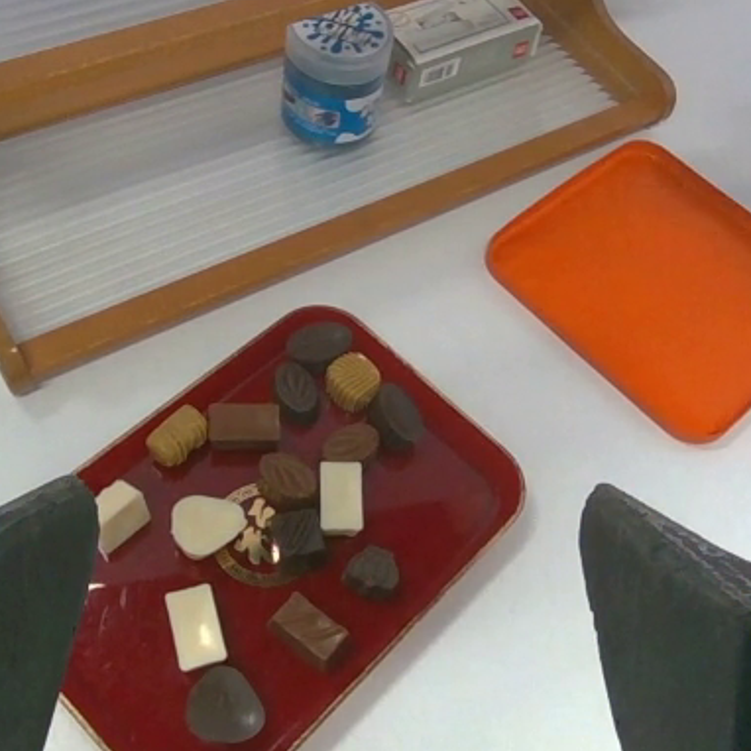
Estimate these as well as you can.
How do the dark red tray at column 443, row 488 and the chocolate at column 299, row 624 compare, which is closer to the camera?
Should be the chocolate.
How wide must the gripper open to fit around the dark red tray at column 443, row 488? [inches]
Close to 6.6in.
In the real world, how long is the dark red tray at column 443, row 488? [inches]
Looks like 9.4in.
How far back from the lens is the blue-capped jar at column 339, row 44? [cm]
About 49.7cm from the camera.
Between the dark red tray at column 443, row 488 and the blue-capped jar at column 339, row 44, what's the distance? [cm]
Best guess: 26.6cm.
